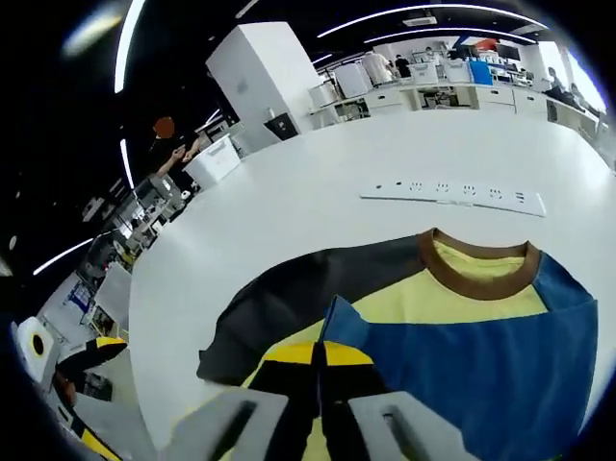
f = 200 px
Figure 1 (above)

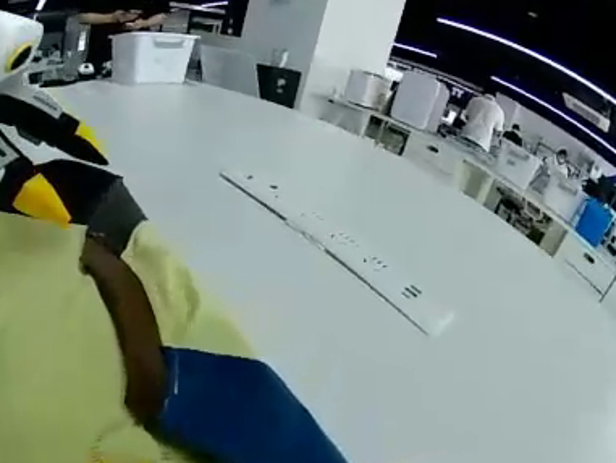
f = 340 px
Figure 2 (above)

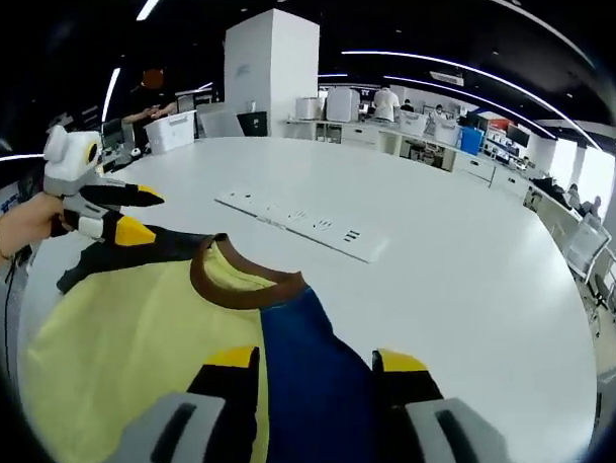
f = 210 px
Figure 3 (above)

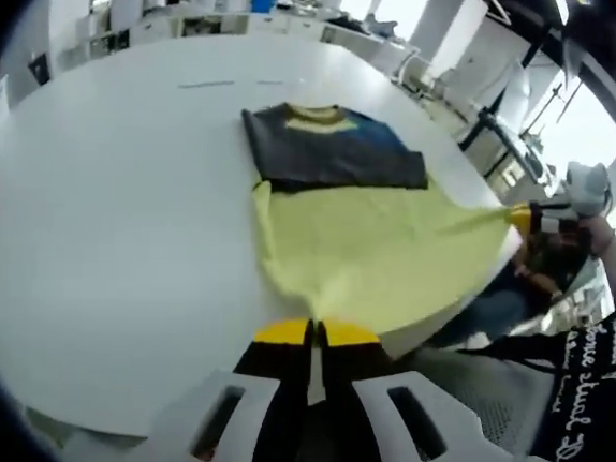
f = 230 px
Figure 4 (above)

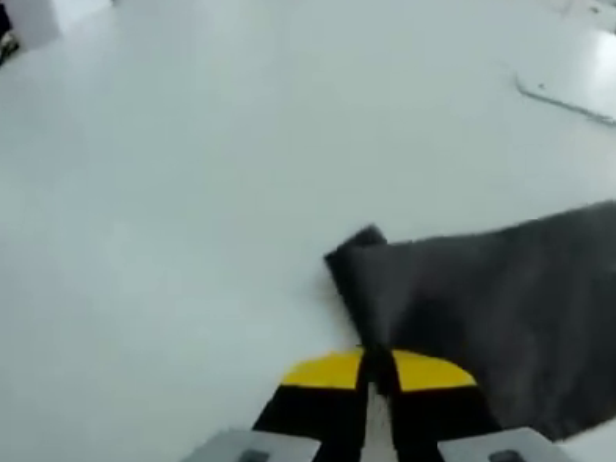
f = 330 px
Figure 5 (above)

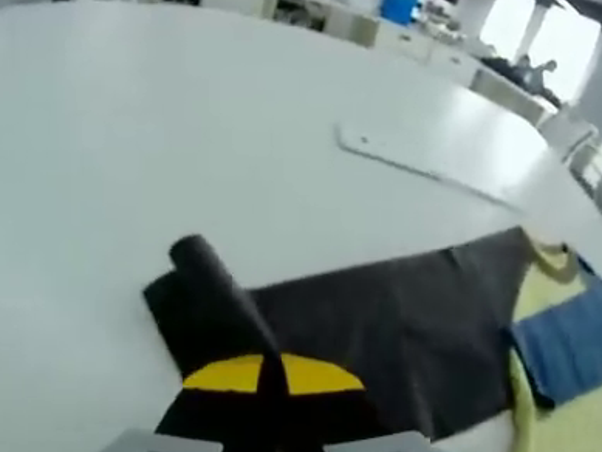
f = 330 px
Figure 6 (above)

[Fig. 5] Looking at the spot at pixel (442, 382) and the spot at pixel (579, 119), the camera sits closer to the spot at pixel (442, 382).
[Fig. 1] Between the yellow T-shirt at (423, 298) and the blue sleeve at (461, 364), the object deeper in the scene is the yellow T-shirt.
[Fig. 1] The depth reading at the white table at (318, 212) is 13.3 inches.
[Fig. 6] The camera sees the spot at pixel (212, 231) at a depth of 8.2 inches.
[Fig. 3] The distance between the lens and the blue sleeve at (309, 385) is 4.5 inches.
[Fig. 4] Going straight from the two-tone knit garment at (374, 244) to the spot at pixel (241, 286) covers 6.2 inches.
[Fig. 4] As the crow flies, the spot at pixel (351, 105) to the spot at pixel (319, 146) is 9.0 inches.
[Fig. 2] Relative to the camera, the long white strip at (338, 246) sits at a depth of 12.5 inches.
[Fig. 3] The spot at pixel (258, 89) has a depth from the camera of 86.8 inches.
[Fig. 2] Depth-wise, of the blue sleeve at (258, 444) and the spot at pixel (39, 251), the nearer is the blue sleeve at (258, 444).
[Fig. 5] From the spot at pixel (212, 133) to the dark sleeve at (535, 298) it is 8.8 inches.
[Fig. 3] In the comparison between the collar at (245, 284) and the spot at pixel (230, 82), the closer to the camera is the collar at (245, 284).
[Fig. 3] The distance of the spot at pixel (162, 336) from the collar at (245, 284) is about 3.8 inches.
